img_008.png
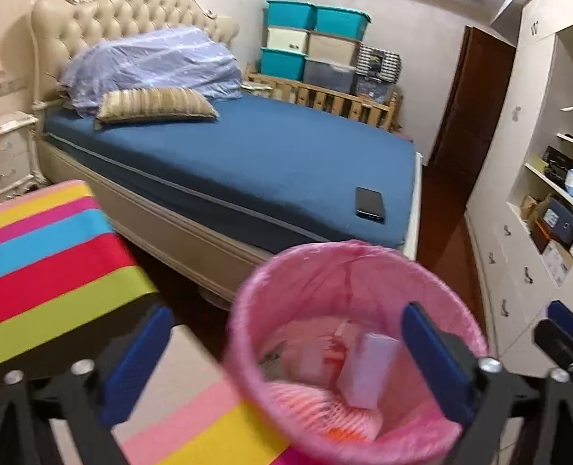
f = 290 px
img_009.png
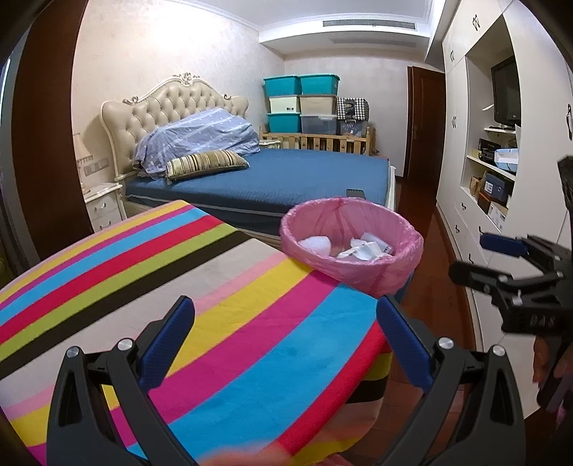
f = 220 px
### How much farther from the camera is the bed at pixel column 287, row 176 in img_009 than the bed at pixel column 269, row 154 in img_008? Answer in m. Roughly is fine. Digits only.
0.3

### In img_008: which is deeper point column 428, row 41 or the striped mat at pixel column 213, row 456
point column 428, row 41

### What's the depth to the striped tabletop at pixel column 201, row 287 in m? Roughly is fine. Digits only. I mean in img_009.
0.3

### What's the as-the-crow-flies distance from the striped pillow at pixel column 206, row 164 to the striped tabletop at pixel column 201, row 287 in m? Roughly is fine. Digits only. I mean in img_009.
1.2

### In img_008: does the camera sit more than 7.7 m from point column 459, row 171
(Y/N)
N

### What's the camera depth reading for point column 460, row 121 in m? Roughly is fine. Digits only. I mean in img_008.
2.8

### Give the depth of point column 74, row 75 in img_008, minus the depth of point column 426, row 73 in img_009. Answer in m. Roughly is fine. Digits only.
-1.3

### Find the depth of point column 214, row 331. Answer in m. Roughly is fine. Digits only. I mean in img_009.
0.2

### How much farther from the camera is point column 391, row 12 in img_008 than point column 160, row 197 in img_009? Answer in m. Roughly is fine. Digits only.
1.4

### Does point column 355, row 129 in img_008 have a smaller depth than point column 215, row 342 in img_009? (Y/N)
N

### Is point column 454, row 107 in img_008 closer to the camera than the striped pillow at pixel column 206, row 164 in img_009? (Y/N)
N

